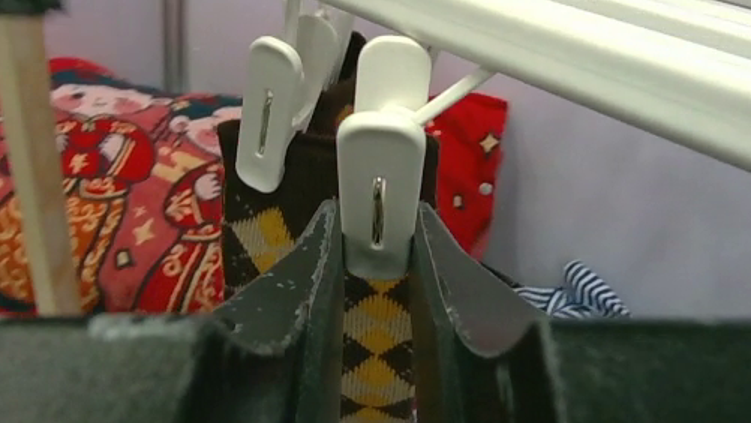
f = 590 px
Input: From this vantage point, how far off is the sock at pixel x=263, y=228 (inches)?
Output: 7.1 in
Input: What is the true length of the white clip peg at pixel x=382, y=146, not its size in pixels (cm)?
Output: 5.3 cm
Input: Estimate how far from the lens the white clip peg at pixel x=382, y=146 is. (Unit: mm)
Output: 117 mm
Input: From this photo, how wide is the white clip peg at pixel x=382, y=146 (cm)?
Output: 1.7 cm
